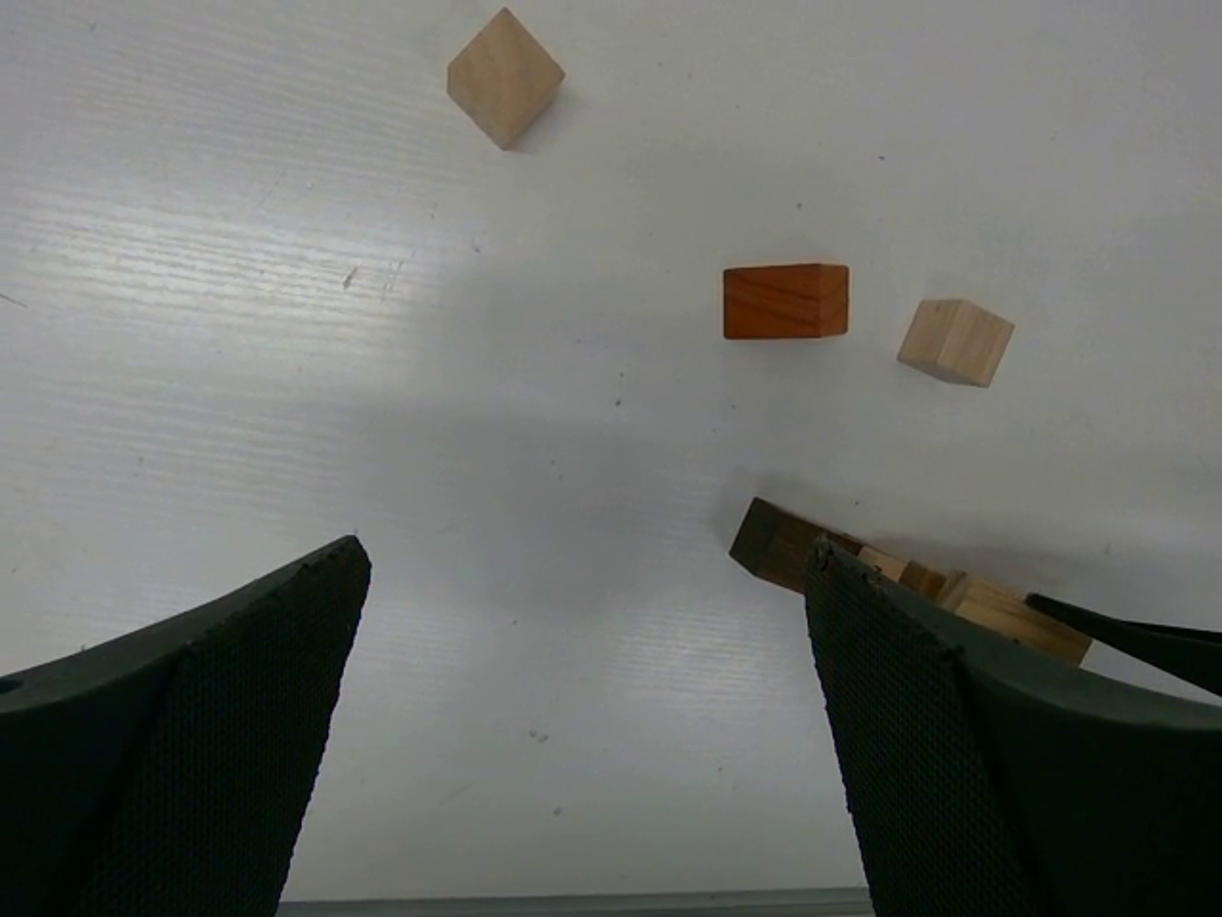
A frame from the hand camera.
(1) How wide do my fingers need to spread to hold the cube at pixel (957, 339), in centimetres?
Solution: ~3.9 cm
